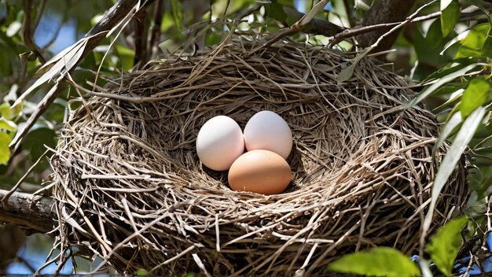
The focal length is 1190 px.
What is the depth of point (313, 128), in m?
1.19
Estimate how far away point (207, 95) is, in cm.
120.9
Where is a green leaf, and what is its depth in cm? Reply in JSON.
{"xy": [453, 159], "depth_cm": 82.0}
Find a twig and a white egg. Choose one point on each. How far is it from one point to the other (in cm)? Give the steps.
Twig: pixel (377, 27), depth ≈ 109.8 cm
White egg: pixel (219, 142), depth ≈ 115.6 cm
Gap across the image ≈ 18.1 cm
Depth gap = 115.6 - 109.8 = 5.8 cm
Distance = √(gap across the image² + depth gap²) = √(18.1² + 5.8²) = 19.0 cm
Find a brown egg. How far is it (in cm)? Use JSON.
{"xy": [260, 172], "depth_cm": 111.1}
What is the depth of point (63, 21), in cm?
140.8
